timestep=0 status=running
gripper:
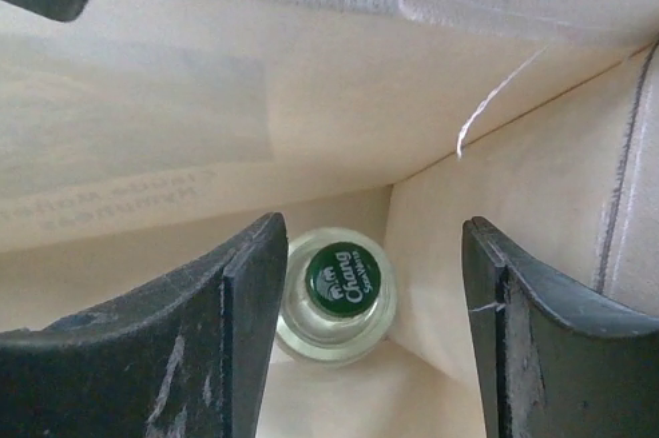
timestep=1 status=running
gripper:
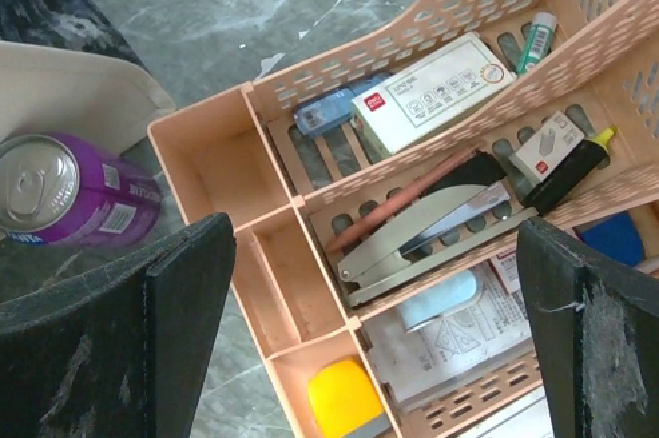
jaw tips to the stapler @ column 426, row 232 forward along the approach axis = 120 mm
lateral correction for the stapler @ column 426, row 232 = 25 mm to the right
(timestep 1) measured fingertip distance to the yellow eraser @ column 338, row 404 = 236 mm
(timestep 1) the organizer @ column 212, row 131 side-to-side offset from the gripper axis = 128 mm to the left
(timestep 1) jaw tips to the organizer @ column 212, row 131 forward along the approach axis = 173 mm
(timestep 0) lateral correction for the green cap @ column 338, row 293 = left
